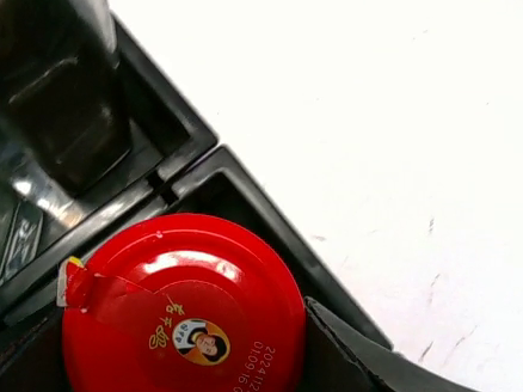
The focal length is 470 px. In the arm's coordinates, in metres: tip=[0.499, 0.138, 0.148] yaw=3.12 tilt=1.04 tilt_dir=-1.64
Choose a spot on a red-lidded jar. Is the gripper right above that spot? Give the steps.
Red-lidded jar: at (185, 350)
Going straight down, the gripper lands at: (187, 308)
Gap right in the image ≈ -0.002 m
Gap up in the image ≈ -0.012 m
Image right, in the arm's axes = (cos(yaw), sin(yaw)) = (cos(3.12), sin(3.12)) = (-1.000, 0.022)
Image up, in the arm's axes = (-sin(yaw), cos(yaw)) = (-0.022, -1.000)
Move = gap right × image right + gap up × image up = -0.002 × (-1.000, 0.022) + (-0.012) × (-0.022, -1.000) = (0.002, 0.012) m
Goal = tip + move = (0.499, 0.138) + (0.002, 0.012) = (0.501, 0.150) m
Distance to move = √(0.002² + 0.012²) = 0.012 m
Lined up (within 0.02 m)? 0.012 < 0.02, so yes
